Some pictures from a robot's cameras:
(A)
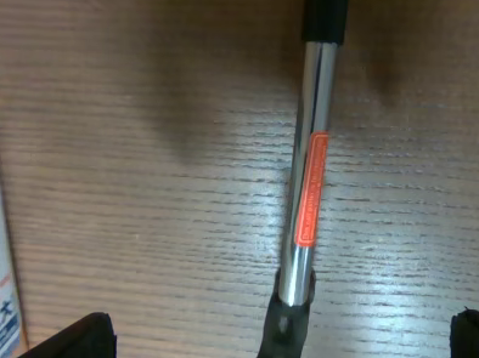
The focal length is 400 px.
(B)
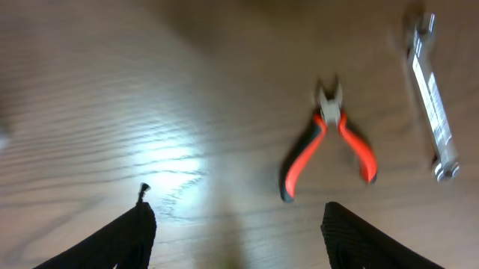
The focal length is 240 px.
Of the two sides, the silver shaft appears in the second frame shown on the right.
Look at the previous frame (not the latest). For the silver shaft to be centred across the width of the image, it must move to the left.
